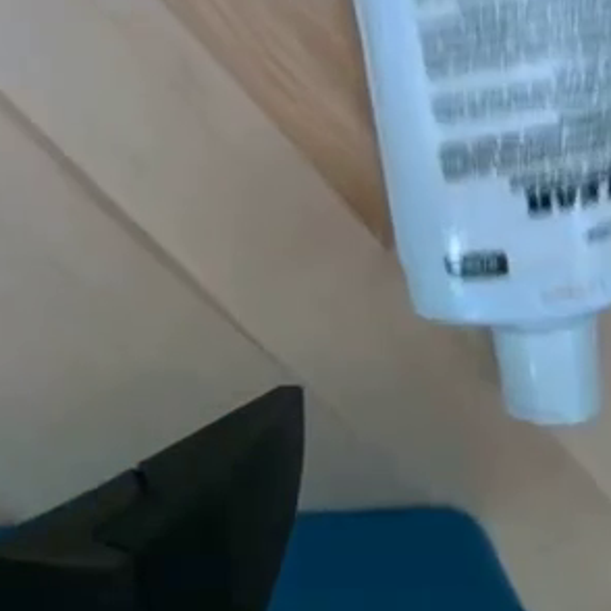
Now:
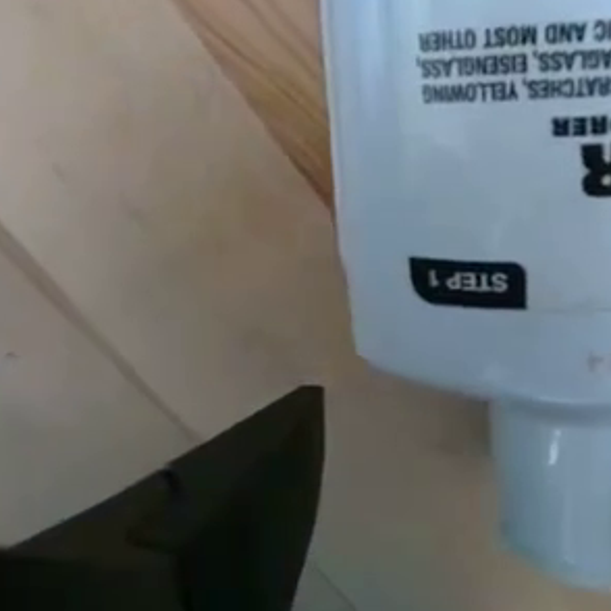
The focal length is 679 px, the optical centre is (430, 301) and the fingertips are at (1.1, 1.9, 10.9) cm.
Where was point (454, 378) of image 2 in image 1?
[472, 317]
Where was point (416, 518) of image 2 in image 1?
[444, 415]
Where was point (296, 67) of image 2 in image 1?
[341, 144]
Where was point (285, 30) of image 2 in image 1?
[334, 125]
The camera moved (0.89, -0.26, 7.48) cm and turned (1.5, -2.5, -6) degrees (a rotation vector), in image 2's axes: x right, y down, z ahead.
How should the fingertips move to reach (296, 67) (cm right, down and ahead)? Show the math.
Same point in image 1: (341, 144)
Lens distortion: small
With the camera's turn undone = (341, 144) rotated by (-1.5, 2.5, 6) degrees = (387, 156)
Shift in x = 387 - 296 = 91 px
Pixels from centre = 387 - 430 = -43 px
Depth = (focal length × move right - pixels from centre × move ahead) / shift = (679 × 0.89 - (-43) × 7.48) / 91 = (604.31 - (-321.64)) / 91 = 925.95 / 91 = 10.2 cm
Right of the camera = (x - centre x) × depth / focal length = (296 - 430) × 10.2 / 679 = -2.0 cm
Down from the camera = (y - centre y) × depth / focal length = (67 - 301) × 10.2 / 679 = -3.5 cm
Offset = (right, down, depth) - fingertips = (-2.0, -3.5, 10.2) - (1.1, 1.9, 10.9) = (-3.1, -5.4, -0.7) cm
Would the fingertips close on that exact spot? no
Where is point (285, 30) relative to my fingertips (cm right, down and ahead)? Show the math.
Same point in image 1: (334, 125)
Lens distortion: small
With the camera's turn undone = (334, 125) rotated by (-1.5, 2.5, 6) degrees = (382, 137)
Shift in y = 137 - 30 = 107 px
Pixels from centre = 137 - 301 = -164 px
Depth = (focal length × move down - pixels from centre × move ahead) / shift = (679 × (-0.26) - (-164) × 7.48) / 107 = (-176.54 - (-1226.72)) / 107 = 1050.18 / 107 = 9.8 cm
Right of the camera = (x - centre x) × depth / focal length = (285 - 430) × 9.8 / 679 = -2.1 cm
Down from the camera = (y - centre y) × depth / focal length = (30 - 301) × 9.8 / 679 = -3.9 cm
Offset = (right, down, depth) - fingertips = (-2.1, -3.9, 9.8) - (1.1, 1.9, 10.9) = (-3.2, -5.8, -1.1) cm
Would the fingertips close on that exact spot? no
